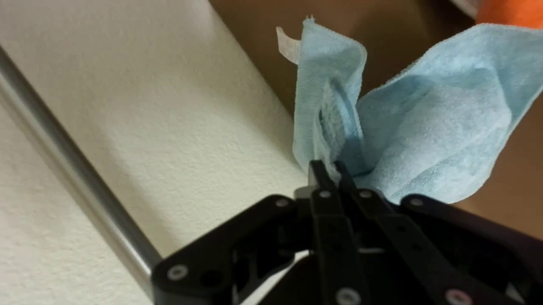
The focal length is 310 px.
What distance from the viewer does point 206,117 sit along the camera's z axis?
0.332 meters

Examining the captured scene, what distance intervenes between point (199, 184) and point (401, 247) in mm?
235

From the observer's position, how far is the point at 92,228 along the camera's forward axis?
0.236 m

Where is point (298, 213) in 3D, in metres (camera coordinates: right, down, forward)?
(0.010, 0.024, 0.124)

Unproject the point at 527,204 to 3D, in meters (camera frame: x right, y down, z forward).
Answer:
(0.273, 0.055, 0.335)

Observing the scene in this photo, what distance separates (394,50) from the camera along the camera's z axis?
0.313 meters

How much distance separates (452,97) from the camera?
0.169m

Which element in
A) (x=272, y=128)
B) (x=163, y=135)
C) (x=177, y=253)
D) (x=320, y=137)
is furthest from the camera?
(x=272, y=128)

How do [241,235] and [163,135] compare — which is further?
[163,135]

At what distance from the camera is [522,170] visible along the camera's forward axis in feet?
1.100

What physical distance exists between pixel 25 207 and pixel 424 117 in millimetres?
266

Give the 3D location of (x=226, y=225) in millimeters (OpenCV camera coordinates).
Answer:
(-16, 25, 107)

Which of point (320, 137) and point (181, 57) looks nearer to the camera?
point (320, 137)

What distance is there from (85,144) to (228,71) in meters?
0.181

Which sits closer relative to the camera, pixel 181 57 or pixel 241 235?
pixel 241 235

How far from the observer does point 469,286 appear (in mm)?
73

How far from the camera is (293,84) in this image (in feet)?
1.248

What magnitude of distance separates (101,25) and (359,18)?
0.830 ft

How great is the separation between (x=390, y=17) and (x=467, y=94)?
0.181 m

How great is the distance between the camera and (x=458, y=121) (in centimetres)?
16.7

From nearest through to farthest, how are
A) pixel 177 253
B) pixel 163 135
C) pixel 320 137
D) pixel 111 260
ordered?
pixel 177 253 < pixel 320 137 < pixel 111 260 < pixel 163 135

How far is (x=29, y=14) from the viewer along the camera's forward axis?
0.263 meters

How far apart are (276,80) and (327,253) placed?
0.329 metres
